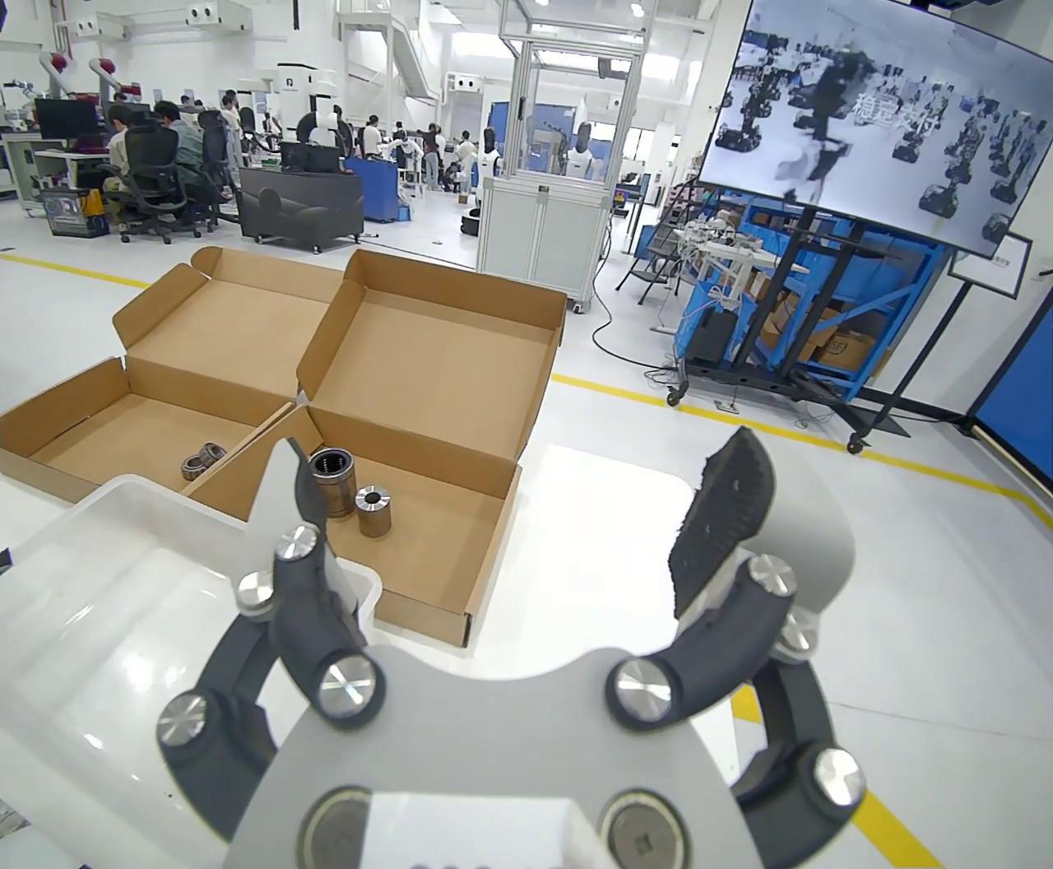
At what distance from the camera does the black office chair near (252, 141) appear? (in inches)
131.3 in.
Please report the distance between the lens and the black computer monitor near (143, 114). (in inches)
102.8 in.
